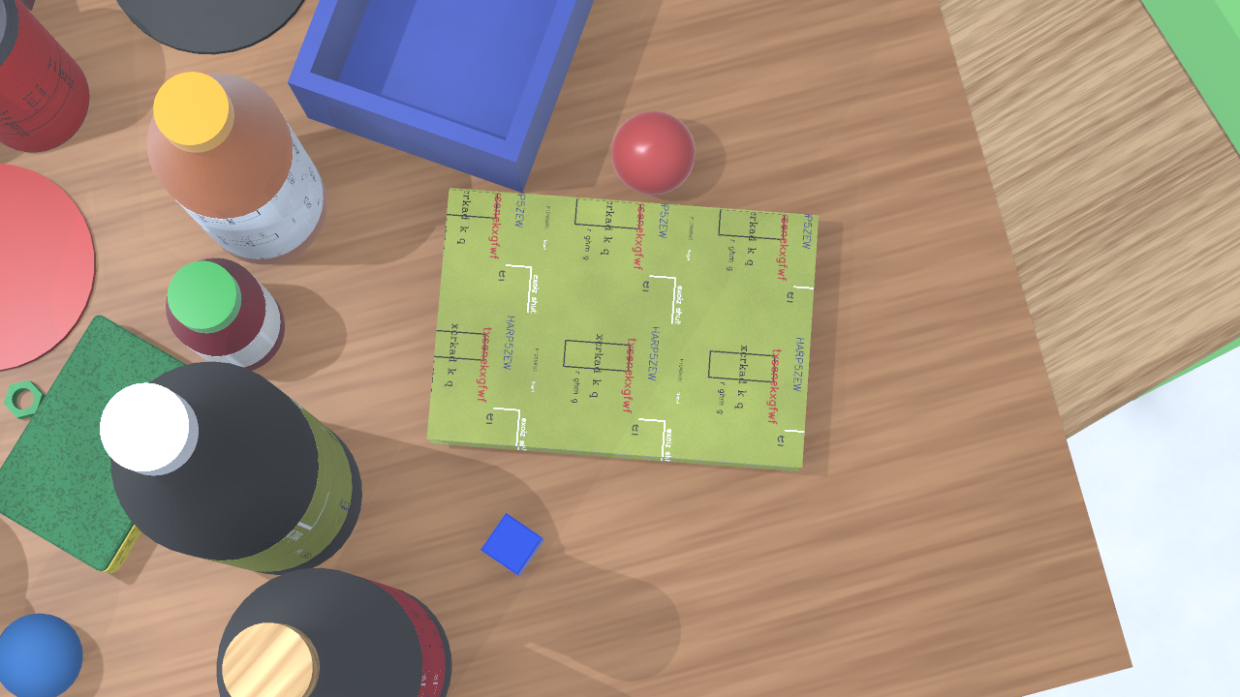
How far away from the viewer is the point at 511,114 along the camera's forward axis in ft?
3.485

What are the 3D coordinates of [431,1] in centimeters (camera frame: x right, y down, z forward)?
(-9.2, -16.9, 107.0)

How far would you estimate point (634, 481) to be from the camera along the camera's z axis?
1040 millimetres

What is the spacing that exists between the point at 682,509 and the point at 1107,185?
0.258 metres

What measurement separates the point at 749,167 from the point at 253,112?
0.261 metres

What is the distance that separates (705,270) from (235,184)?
0.768ft

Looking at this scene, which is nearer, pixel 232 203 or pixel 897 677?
pixel 232 203

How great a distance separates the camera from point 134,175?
3.482 feet

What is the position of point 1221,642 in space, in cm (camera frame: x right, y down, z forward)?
(45.6, 22.3, 167.2)

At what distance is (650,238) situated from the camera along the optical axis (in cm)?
103.6

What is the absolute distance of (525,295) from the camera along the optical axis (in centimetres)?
103.2

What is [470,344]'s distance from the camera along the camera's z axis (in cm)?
102.9

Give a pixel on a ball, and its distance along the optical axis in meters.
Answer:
[39,656], 0.990 meters

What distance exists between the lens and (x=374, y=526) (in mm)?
1037

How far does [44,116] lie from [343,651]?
1.141 feet

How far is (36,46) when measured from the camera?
3.171ft

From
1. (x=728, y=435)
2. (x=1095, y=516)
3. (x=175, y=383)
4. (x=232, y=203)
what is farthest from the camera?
(x=1095, y=516)

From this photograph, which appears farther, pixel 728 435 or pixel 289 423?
pixel 728 435
